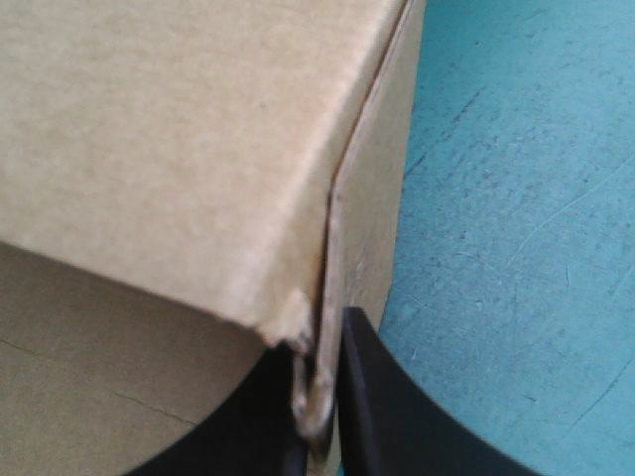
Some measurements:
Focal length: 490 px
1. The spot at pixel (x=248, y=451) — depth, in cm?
Looks like 6.4 centimeters.
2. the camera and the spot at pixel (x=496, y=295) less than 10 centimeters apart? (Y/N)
N
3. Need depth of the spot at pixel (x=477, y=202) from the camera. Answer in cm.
Around 27.6 centimeters.
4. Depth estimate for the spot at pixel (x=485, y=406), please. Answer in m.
It's 0.235 meters away.
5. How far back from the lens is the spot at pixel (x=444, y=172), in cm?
I'd say 28.6 centimeters.
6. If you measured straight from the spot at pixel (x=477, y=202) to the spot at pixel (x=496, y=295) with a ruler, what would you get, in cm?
roughly 5.3 centimeters
